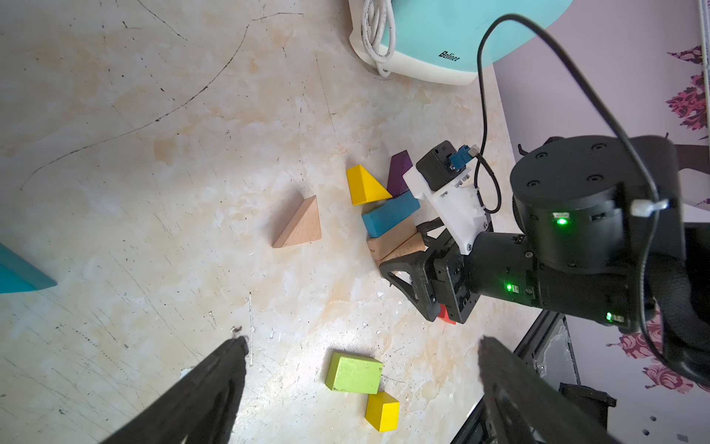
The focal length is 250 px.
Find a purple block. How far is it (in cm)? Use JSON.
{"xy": [400, 164], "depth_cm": 32.3}
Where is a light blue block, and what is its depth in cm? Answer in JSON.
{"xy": [395, 210], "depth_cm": 31.5}
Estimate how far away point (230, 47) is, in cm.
23.8
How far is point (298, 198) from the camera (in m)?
0.261
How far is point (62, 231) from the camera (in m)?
0.163
